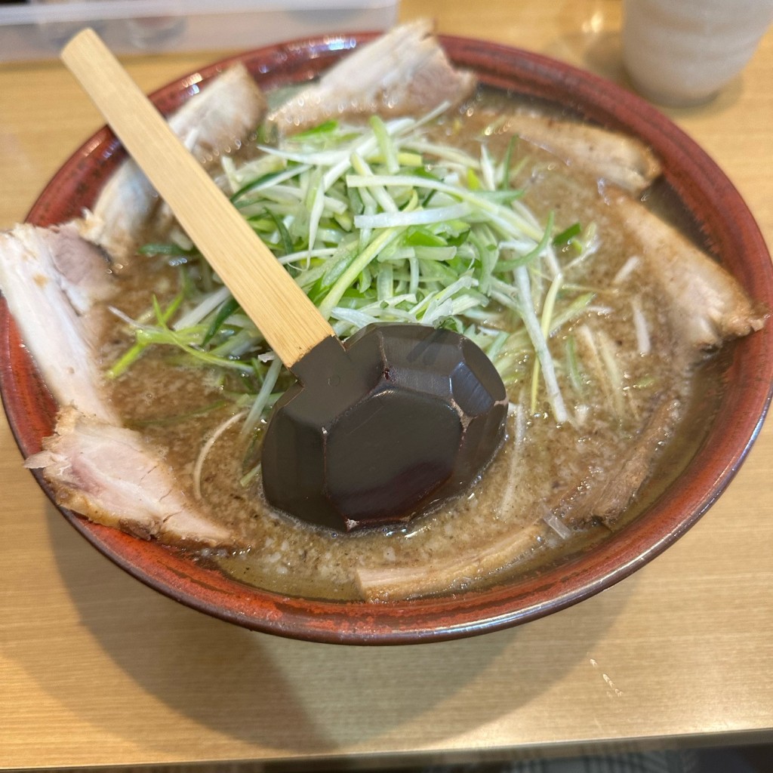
How far from the camera would you say the black plastic ladle is?

8.2 inches

does point column 129, row 38 sit further than 25 inches away from the lens

No

Tell me the distance between the black plastic ladle near column 344, row 392 and the chashu pork slice near column 381, row 81.

5.7 inches

Which object has the greater depth, the chashu pork slice near column 381, row 81 or point column 51, row 204?

The chashu pork slice near column 381, row 81

Range to point column 446, row 91?

11.7 inches

How far away from the viewer does point column 398, row 405 sit?

8.2 inches

Report the point-to-point distance between point column 398, row 405 and point column 51, row 204.

5.0 inches

